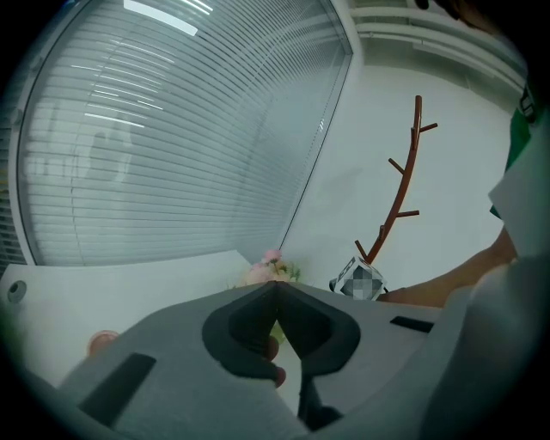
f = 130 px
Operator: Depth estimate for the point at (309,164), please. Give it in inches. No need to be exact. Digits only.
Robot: 28
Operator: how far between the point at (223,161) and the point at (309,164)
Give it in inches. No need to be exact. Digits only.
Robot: 20
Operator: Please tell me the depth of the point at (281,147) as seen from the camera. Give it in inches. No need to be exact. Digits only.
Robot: 20
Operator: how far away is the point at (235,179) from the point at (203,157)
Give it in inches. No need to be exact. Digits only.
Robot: 5
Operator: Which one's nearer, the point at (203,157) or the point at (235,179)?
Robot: point at (203,157)
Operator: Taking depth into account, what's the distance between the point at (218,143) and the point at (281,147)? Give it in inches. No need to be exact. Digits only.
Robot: 11
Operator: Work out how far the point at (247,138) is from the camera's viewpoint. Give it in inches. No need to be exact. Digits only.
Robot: 15
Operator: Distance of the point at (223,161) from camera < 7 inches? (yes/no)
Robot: No
